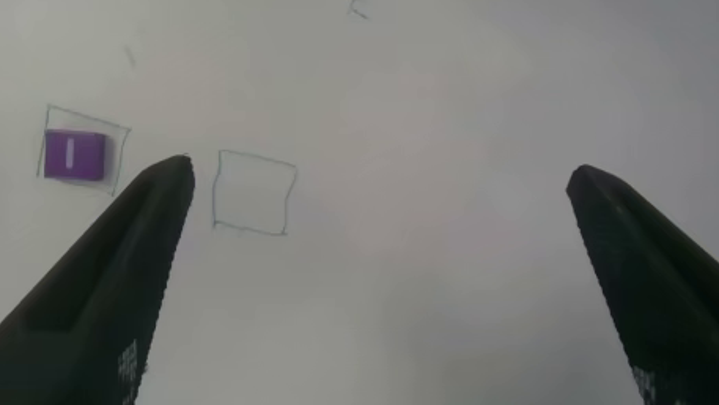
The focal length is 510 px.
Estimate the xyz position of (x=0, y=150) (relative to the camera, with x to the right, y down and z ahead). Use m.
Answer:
(-0.225, -0.033, 0.309)

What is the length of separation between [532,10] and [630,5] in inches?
2.73

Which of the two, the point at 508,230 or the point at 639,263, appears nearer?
the point at 639,263

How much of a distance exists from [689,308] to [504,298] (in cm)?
28.9

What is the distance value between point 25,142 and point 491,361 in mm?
339

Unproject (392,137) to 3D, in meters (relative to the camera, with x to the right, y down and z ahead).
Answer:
(0.022, -0.043, 0.339)

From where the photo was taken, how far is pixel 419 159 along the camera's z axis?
1.124ft

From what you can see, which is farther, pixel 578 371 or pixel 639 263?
pixel 578 371

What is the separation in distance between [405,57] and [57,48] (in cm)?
22.0

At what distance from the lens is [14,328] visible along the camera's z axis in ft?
0.246

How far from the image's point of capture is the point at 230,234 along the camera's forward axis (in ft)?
1.087

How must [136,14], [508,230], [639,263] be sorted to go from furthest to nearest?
[508,230], [136,14], [639,263]

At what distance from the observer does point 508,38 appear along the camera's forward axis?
34.4cm

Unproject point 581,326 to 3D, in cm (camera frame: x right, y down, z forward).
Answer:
(15.6, 8.7, 36.4)

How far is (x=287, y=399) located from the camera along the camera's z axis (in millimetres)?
344

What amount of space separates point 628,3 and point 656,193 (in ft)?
0.431

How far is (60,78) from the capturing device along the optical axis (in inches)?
12.22

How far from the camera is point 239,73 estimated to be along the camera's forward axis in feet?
1.064

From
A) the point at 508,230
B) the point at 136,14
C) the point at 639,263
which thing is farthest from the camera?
the point at 508,230

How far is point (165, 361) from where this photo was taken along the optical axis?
33.2 centimetres

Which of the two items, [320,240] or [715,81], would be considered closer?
[320,240]

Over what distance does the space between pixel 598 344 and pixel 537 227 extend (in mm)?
96

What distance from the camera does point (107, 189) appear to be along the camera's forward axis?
319 millimetres
